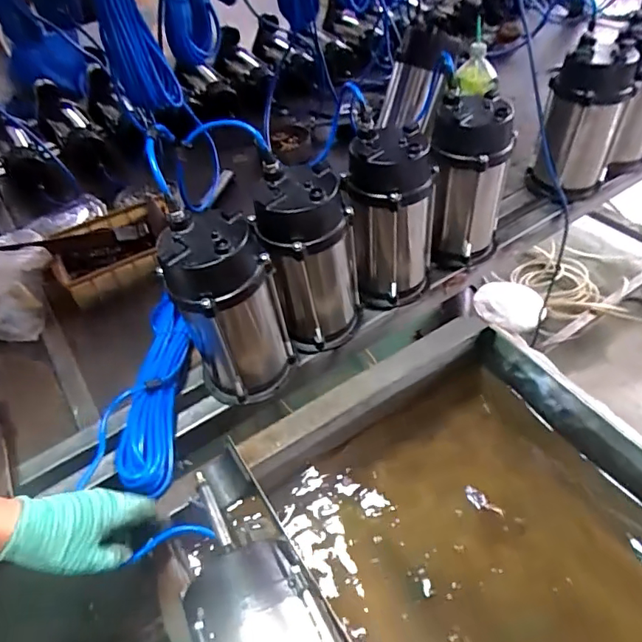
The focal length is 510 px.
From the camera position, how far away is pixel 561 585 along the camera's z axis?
24.54 inches

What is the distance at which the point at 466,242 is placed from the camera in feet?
2.747

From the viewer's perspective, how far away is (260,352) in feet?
2.410

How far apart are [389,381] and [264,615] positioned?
0.374 m

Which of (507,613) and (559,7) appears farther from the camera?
(559,7)

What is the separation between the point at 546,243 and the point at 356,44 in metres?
1.056

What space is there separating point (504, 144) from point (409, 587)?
0.610 metres

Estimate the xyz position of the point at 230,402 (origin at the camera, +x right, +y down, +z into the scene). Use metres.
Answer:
(-0.129, 0.116, 0.727)

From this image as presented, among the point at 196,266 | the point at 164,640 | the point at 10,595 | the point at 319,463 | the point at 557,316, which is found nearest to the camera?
the point at 196,266

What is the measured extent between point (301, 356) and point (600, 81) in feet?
2.112

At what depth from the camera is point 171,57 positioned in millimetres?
810

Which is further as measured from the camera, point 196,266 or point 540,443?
point 540,443

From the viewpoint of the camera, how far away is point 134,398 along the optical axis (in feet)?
2.261

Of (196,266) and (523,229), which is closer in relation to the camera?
(196,266)

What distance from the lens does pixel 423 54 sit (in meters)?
0.943

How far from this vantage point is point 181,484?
25.16 inches

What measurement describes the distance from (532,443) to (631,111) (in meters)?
0.611

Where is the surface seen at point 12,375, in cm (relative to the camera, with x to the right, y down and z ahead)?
(-48.8, 8.7, 80.7)

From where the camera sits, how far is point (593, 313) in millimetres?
1529

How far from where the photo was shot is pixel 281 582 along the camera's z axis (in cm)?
45.6

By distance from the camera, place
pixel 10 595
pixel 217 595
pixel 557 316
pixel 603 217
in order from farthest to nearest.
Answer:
pixel 603 217 > pixel 557 316 > pixel 10 595 > pixel 217 595

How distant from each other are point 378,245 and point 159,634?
36.77 inches

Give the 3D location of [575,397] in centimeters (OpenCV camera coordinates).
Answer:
(35.0, 10.5, 70.0)
